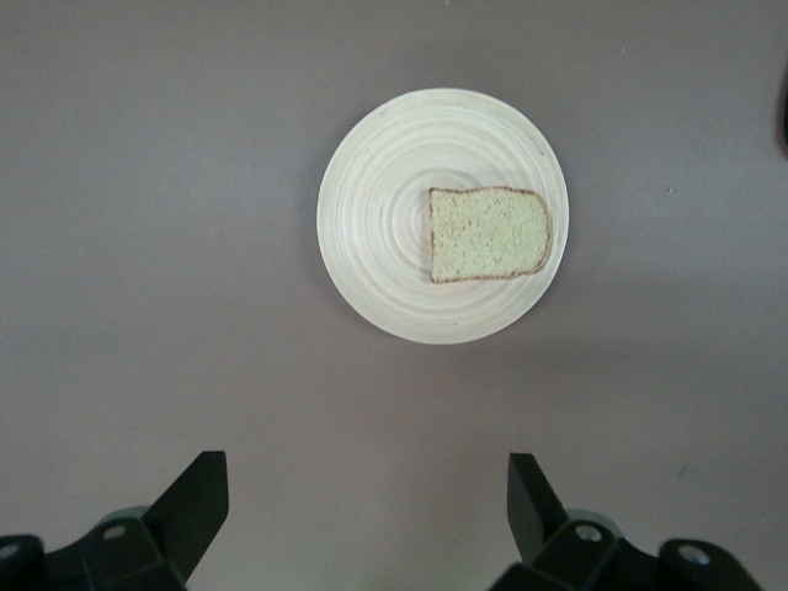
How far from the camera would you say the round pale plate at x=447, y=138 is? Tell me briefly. The distance between the lens and the round pale plate at x=447, y=138 is 57.3 cm.
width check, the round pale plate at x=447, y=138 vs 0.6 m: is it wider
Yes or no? No.
